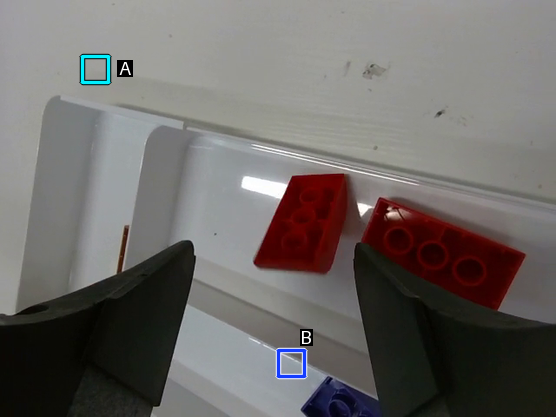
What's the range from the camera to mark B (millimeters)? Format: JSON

{"estimate_mm": 206}

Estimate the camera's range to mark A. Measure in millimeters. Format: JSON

{"estimate_mm": 284}

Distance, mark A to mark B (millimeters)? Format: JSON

{"estimate_mm": 277}

